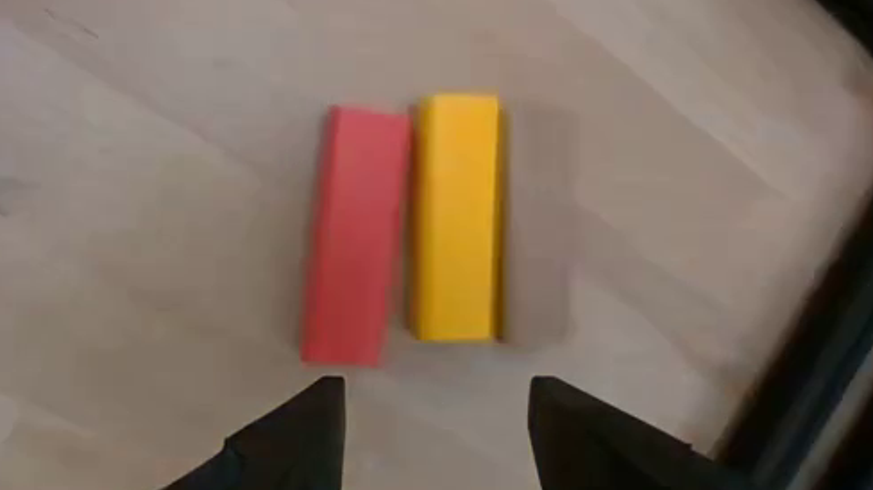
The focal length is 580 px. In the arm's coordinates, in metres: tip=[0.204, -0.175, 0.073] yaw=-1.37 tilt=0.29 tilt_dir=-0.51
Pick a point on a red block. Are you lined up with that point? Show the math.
Red block: at (356, 235)
Going straight down, the gripper lands at: (374, 321)
Offset right in the picture ≈ -0.005 m
Offset up in the picture ≈ 0.027 m
Picture right, in the arm's axes = (cos(yaw), sin(yaw)) = (cos(-1.37), sin(-1.37)) = (0.199, -0.980)
Picture up, in the arm's axes = (-sin(yaw), cos(yaw)) = (0.980, 0.199)
Move = offset right * picture right + offset up * picture up = -0.005 * (0.199, -0.980) + 0.027 * (0.980, 0.199) = (0.025, 0.010) m
New position = tip + move = (0.204, -0.175) + (0.025, 0.010) = (0.229, -0.165) m
Length of the move = sqrt(0.025^2 + 0.010^2) = 0.027 m
Lined up (within 0.02 m)? 0.027 >= 0.02, so no
